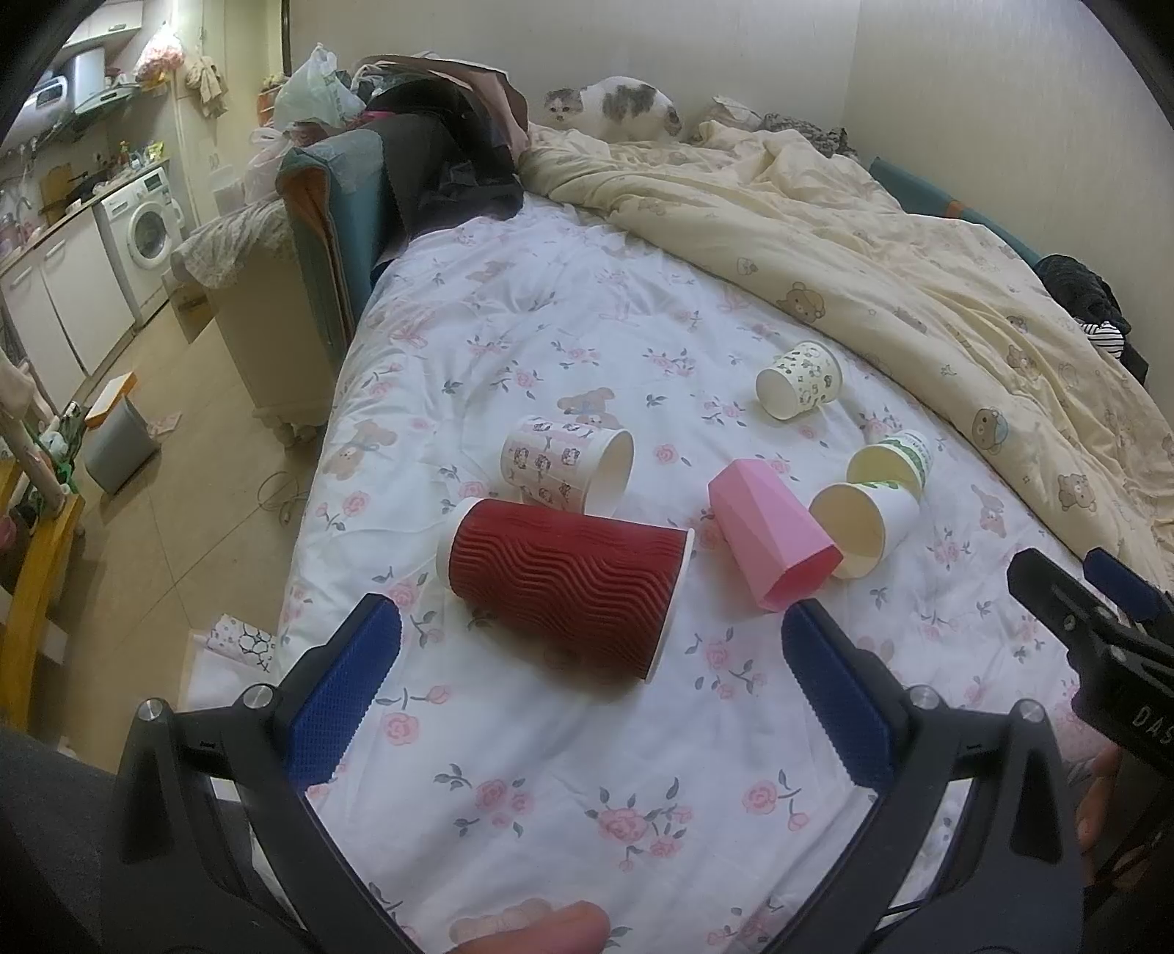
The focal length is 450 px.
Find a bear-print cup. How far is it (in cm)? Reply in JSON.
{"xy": [565, 466], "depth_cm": 27.8}
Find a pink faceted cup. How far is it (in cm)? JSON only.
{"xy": [771, 539], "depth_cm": 26.0}
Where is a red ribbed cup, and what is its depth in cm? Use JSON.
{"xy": [569, 579], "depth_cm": 21.5}
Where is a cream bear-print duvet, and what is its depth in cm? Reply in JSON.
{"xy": [916, 243], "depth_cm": 67.3}
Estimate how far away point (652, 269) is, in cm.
59.4
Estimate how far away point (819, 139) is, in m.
1.125
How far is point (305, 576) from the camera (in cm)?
24.6
